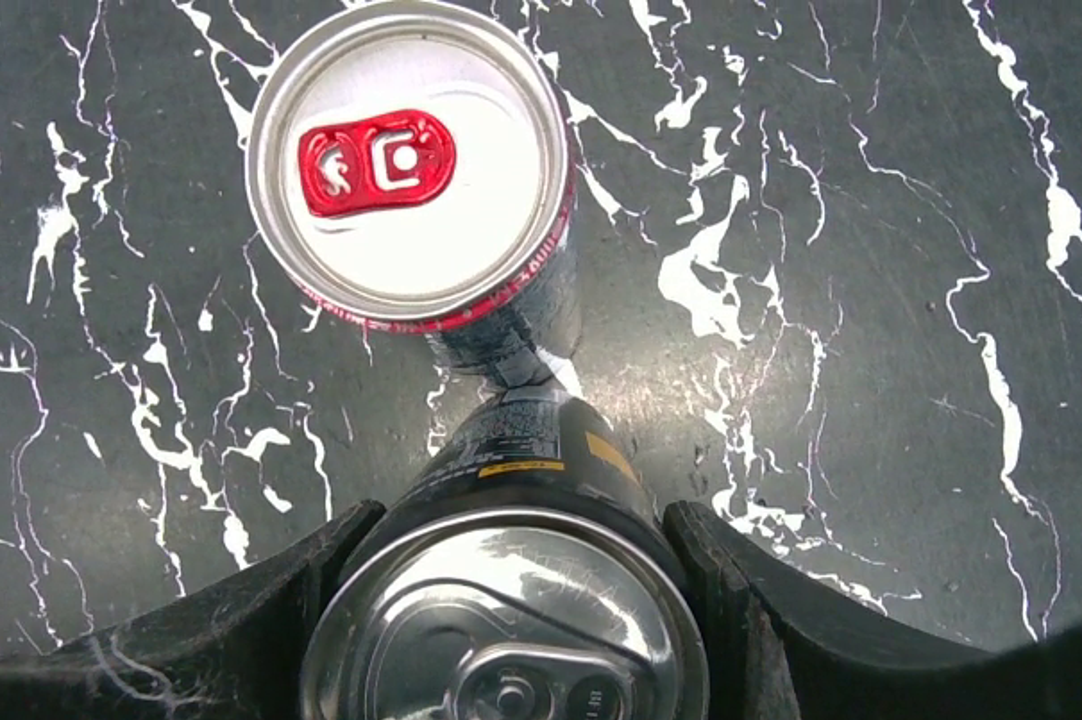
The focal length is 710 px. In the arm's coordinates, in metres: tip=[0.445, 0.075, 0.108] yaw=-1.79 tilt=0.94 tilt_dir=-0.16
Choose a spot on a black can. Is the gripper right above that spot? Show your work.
Black can: pixel (507, 663)
Spot straight below the gripper: (528, 514)
Error right in the picture ≈ 0.004 m
Error up in the picture ≈ -0.017 m
Picture right, in the arm's axes = (cos(yaw), sin(yaw)) = (cos(-1.79), sin(-1.79)) = (-0.217, -0.976)
Picture up, in the arm's axes = (-sin(yaw), cos(yaw)) = (0.976, -0.217)
Move = error right · picture right + error up · picture up = 0.004 · (-0.217, -0.976) + (-0.017) · (0.976, -0.217) = (-0.017, 0.000) m
Target = tip + move = (0.445, 0.075) + (-0.017, 0.000) = (0.428, 0.075) m
Distance to move = √((-0.017)² + 0.000²) = 0.017 m
Lined up (within 0.02 m)? 0.017 < 0.02, so yes
